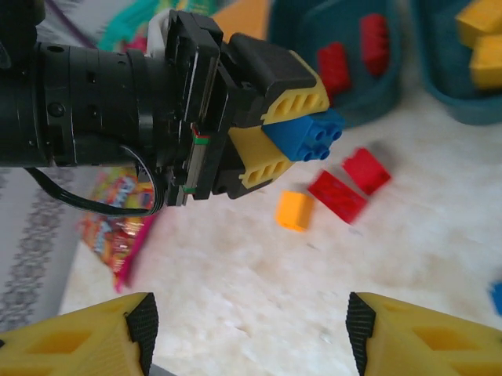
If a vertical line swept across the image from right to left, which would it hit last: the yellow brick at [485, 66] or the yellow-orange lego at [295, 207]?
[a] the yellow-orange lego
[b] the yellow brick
[a] the yellow-orange lego
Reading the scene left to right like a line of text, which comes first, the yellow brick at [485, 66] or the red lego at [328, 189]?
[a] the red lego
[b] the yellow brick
[a] the red lego
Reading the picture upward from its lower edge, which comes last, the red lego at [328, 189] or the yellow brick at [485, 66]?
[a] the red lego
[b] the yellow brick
[b] the yellow brick
